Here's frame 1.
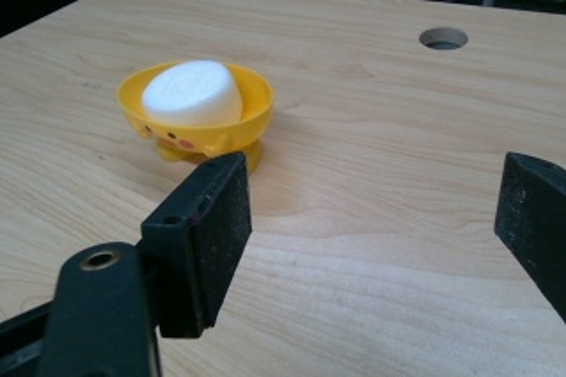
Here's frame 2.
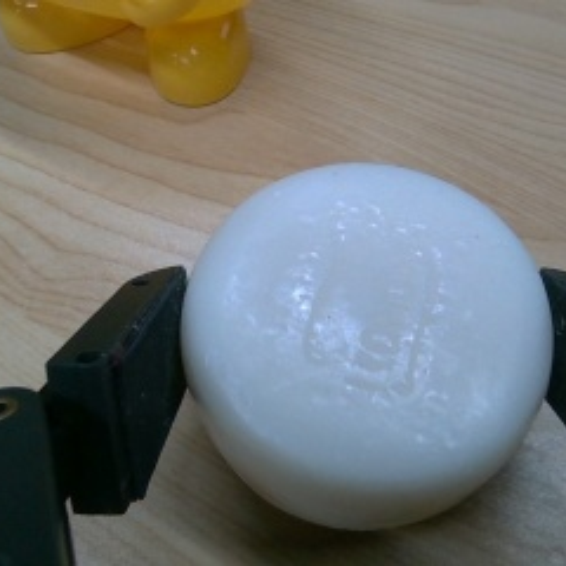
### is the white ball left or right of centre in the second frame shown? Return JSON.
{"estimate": "right"}

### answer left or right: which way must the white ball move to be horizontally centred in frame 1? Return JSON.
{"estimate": "right"}

